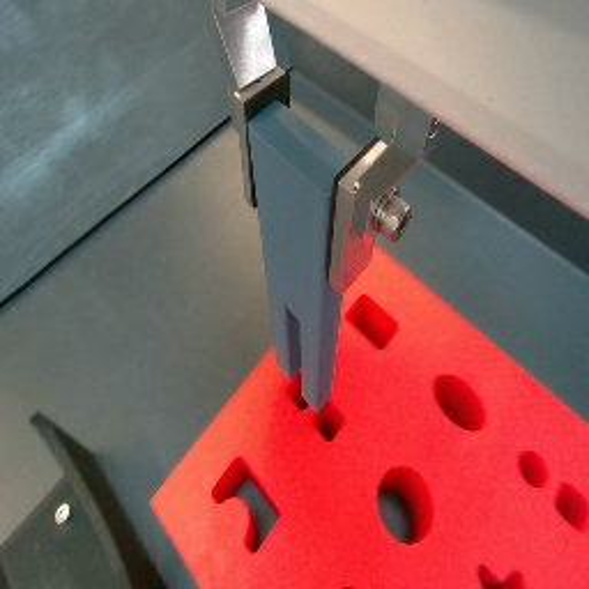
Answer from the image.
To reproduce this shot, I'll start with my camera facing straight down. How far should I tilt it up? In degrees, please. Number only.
33
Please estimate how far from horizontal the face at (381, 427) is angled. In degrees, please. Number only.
1
